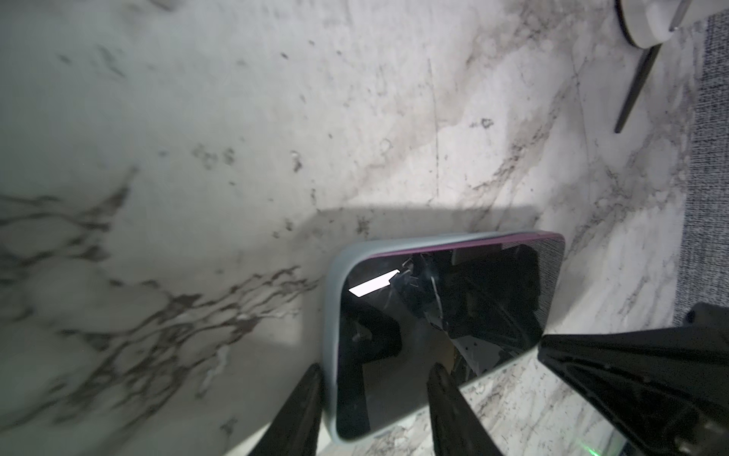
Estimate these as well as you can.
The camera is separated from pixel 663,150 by 11 in.
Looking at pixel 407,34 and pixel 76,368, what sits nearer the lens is pixel 76,368.
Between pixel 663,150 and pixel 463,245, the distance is 14 in.
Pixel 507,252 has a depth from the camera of 5 in.
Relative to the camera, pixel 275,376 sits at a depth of 4 in.
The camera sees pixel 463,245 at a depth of 4 in.
